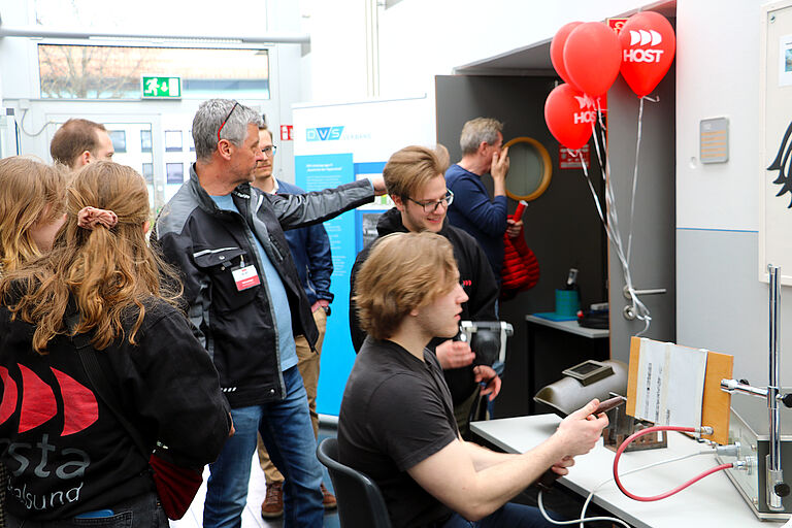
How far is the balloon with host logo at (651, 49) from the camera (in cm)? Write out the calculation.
Edges: (644, 11), (648, 95)
True span ≈ 30.0 cm
Span in pixels = √((648 − 644)² + (95 − 11)²) = 84 px
Focal length ≈ 770 px
Distance = focal length × true span ÷ span in pixels = 770 × 30.0 ÷ 84 = 275.0 cm
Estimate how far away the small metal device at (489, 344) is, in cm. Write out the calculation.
Edges: (458, 334), (513, 334)
True span ≈ 14.9 cm
Span in pixels = 513 − 458 = 55 px
Distance = focal length × true span ÷ span in pixels = 770 × 14.9 ÷ 55 = 208.6 cm
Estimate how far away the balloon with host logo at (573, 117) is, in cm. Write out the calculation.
Edges: (548, 95), (590, 138)
True span ≈ 24.2 cm
Span in pixels = √((590 − 548)² + (138 − 95)²) = 60 px
Distance = focal length × true span ÷ span in pixels = 770 × 24.2 ÷ 60 = 310.6 cm
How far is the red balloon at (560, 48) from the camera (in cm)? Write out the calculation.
Edges: (578, 21), (570, 86)
True span ≈ 25.1 cm
Span in pixels = √((578 − 570)² + (86 − 21)²) = 65 px
Distance = focal length × true span ÷ span in pixels = 770 × 25.1 ÷ 65 = 297.3 cm
